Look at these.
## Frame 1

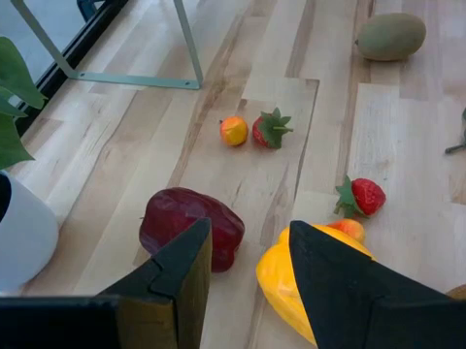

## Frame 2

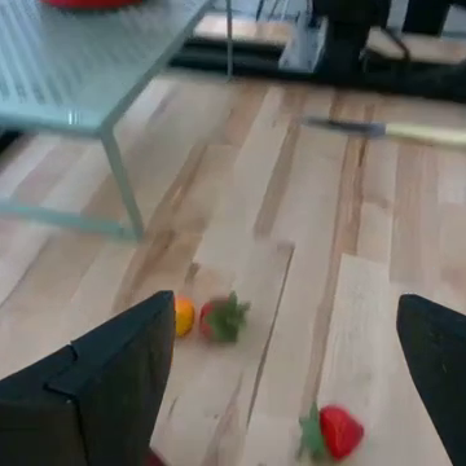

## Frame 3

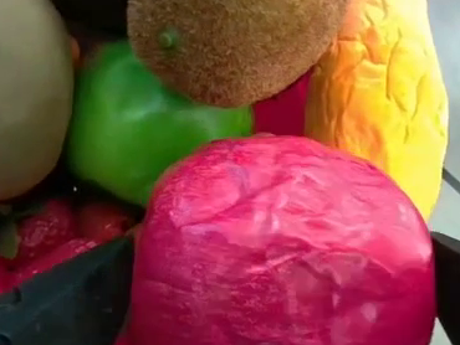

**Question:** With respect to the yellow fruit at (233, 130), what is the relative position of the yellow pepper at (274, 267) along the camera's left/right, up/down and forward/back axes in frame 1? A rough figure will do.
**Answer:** right: 2 centimetres, down: 11 centimetres, back: 12 centimetres

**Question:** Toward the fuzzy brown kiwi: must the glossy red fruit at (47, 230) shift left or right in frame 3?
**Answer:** right

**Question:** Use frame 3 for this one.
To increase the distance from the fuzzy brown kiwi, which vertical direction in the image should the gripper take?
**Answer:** down

